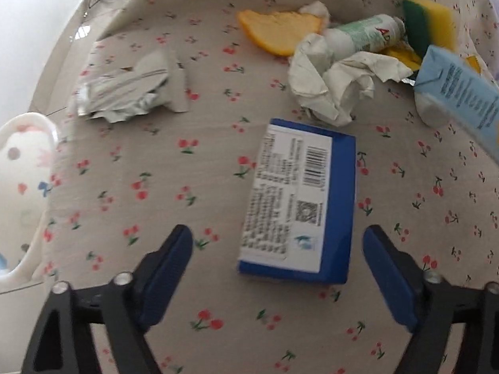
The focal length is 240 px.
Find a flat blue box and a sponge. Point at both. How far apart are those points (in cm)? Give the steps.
Flat blue box: at (299, 208), depth ~ 12.4 cm
Sponge: at (428, 20), depth ~ 16.0 cm
Gap across the image ~ 19.7 cm
Depth gap = 16.0 - 12.4 = 3.6 cm
Straight-line distance = sqrt(gap across the image**2 + depth gap**2) = sqrt(19.7**2 + 3.6**2) = 20.0 cm
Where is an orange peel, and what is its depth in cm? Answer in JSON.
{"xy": [280, 27], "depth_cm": 19.7}
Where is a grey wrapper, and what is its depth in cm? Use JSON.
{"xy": [133, 89], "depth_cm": 14.8}
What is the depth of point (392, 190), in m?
0.163
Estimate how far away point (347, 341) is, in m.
0.114
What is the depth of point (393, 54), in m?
0.205
